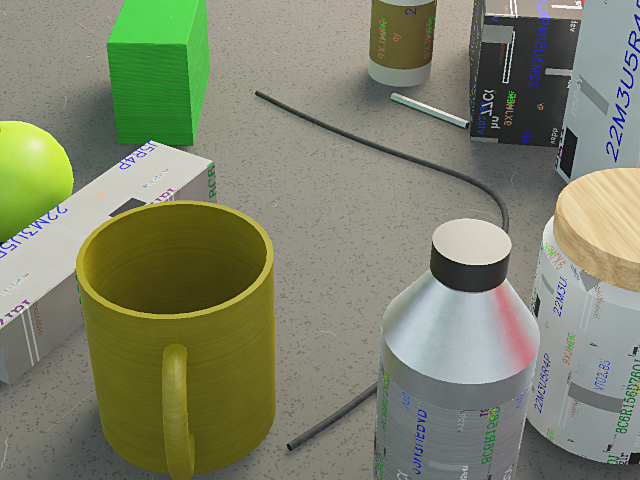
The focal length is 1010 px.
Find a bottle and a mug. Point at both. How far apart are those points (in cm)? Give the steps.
Bottle: pixel (455, 364), depth ≈ 38.4 cm
Mug: pixel (205, 344), depth ≈ 43.0 cm
Difference across the image ≈ 10.1 cm
Depth difference = 43.0 - 38.4 = 4.6 cm
Total distance = √(difference across the image² + depth difference²) = √(10.1² + 4.6²) = 11.1 cm
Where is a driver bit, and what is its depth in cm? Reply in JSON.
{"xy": [430, 111], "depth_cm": 75.4}
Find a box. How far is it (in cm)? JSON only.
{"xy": [521, 69], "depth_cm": 69.0}
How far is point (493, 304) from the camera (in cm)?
38.4
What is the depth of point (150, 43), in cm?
67.2
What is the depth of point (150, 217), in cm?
48.7
